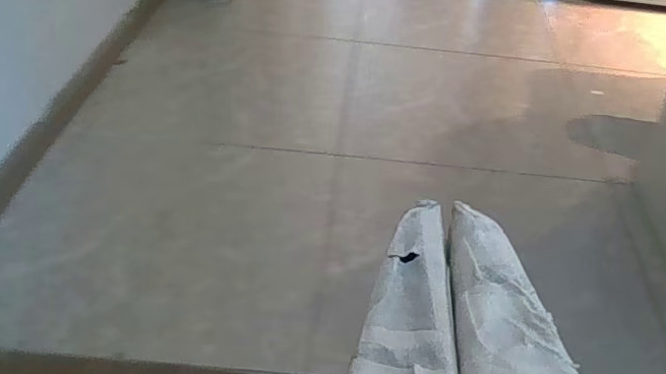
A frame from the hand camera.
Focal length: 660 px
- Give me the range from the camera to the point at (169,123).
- It's about 60.7 inches away.
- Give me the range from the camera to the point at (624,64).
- It's about 77.7 inches away.
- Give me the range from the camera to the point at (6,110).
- It's about 50.6 inches away.
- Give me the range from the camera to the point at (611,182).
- It's about 57.2 inches away.
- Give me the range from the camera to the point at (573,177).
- It's about 57.4 inches away.
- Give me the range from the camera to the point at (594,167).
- It's about 59.2 inches away.
